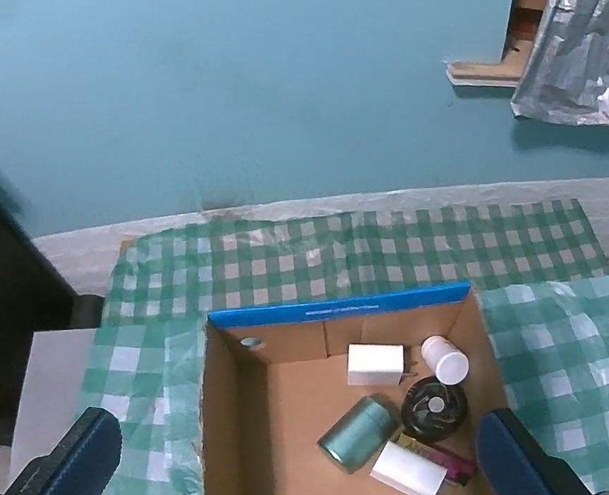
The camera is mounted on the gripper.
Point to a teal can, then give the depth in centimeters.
[358, 435], 34.7cm

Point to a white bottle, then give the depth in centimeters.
[446, 357], 36.6cm

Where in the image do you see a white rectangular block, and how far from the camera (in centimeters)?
[374, 366], 38.0cm

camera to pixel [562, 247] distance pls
About 88.9cm

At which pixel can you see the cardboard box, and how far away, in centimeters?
[243, 486], 36.0cm

